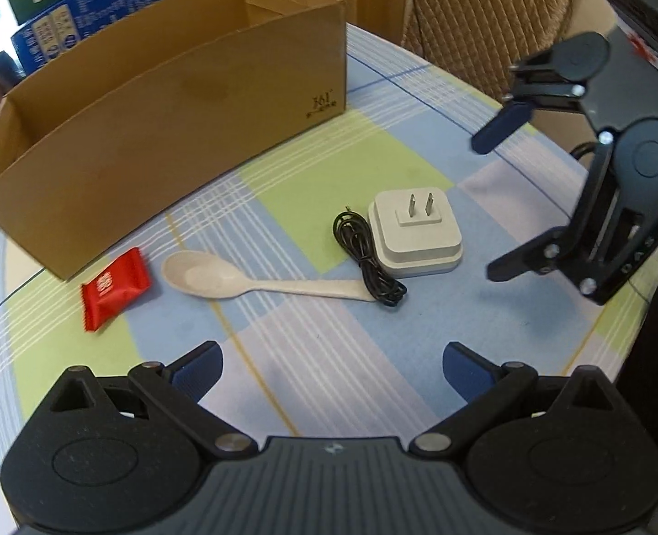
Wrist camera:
What depth would a depth sensor at the camera report for the red packet at (114, 288)? I need it in inches.
Answer: 8.7
Now find how far the white charger at (416, 233) is from the open cardboard box at (167, 140). I need it in inches.
Answer: 7.8
Compute the depth difference, the checked table at (432, 163) minus the pale spoon at (250, 284). I need it in inches.
Answer: 2.3
Need depth of the white charger at (416, 233) from the camera. I need it in inches.
Answer: 8.8
Depth order question: does the open cardboard box at (167, 140) come after the spot at (91, 120) going away from the camera?
Answer: Yes
Which one's further back, the spot at (545, 26) or the spot at (413, 160)?
Answer: spot at (545, 26)
The spot at (228, 73) and the spot at (384, 125): which of them is farther from the lens?
Answer: spot at (384, 125)
